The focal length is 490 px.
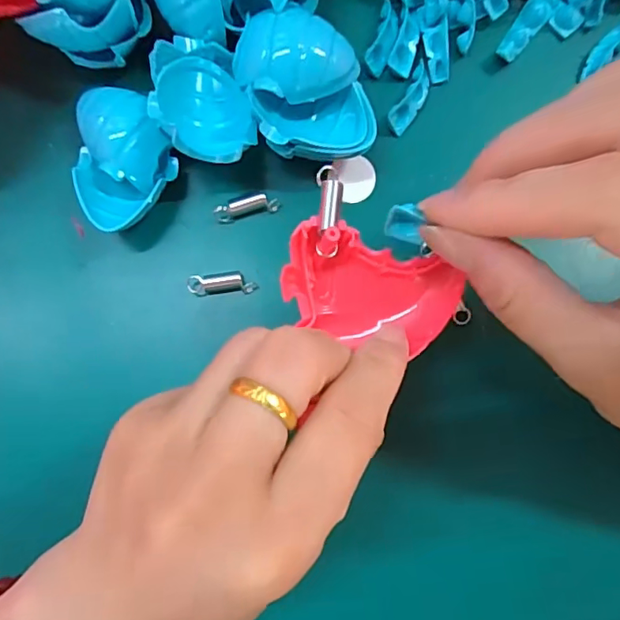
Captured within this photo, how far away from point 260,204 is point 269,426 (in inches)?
4.91

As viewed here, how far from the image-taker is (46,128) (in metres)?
0.22

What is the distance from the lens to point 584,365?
13.5cm

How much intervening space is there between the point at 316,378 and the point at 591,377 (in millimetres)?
78

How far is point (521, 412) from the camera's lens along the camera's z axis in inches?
7.53

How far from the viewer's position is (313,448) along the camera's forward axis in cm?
11.6

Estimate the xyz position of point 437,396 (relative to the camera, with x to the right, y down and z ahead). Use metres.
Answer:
(0.052, 0.037, 0.201)

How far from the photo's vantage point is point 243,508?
10.5cm

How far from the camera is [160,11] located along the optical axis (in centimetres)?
21.2

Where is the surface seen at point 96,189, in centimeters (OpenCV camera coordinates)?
(-8.6, -4.5, 21.1)

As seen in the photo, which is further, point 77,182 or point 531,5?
point 531,5

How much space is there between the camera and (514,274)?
13.3 centimetres

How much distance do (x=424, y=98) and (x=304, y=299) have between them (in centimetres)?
11.2

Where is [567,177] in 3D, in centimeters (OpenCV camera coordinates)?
(5.8, -2.8, 11.8)

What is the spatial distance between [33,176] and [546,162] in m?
0.20

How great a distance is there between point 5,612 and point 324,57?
0.22m

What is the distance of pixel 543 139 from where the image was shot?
0.13 metres

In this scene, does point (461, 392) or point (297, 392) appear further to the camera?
point (461, 392)

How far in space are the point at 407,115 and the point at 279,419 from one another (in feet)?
0.52

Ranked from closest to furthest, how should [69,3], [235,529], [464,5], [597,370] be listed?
[235,529] < [597,370] < [69,3] < [464,5]

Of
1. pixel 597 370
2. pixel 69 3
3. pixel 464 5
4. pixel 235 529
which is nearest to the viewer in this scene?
pixel 235 529

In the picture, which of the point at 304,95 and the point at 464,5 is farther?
the point at 464,5

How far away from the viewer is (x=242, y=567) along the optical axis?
101 millimetres
